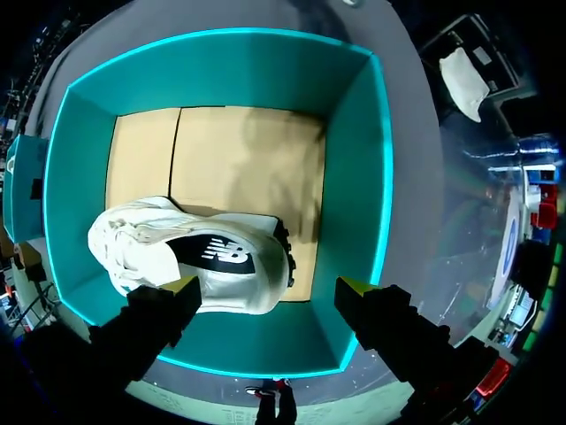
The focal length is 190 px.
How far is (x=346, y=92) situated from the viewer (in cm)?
17.0

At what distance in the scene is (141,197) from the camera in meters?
0.229

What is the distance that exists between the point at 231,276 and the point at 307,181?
0.156 metres

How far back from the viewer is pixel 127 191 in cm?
22.6

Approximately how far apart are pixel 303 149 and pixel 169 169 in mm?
192

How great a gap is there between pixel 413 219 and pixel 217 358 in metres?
0.355

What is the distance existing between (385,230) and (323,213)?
12.6 centimetres

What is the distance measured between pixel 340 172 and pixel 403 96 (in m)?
0.262

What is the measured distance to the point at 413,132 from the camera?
0.844 ft

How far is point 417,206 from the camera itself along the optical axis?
0.884 feet

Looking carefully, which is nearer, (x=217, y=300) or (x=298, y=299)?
(x=217, y=300)

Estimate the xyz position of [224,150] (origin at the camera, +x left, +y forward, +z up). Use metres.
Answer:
(0.071, 0.237, 0.082)

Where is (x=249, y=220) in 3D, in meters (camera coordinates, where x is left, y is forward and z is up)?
(0.033, 0.229, -0.011)

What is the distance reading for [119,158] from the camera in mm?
220

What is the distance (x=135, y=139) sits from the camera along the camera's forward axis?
8.69 inches

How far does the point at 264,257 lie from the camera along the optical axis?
15.5 cm

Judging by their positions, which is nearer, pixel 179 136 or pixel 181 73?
pixel 181 73

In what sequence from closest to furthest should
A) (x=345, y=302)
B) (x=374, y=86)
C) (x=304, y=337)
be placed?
(x=345, y=302), (x=374, y=86), (x=304, y=337)

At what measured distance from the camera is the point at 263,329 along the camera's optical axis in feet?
0.624

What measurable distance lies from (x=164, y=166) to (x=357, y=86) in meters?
0.265

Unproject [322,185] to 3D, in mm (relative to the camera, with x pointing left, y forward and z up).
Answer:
(-62, 251, 36)

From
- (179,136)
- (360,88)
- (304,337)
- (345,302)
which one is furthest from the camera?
(179,136)

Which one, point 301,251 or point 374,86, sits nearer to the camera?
point 374,86
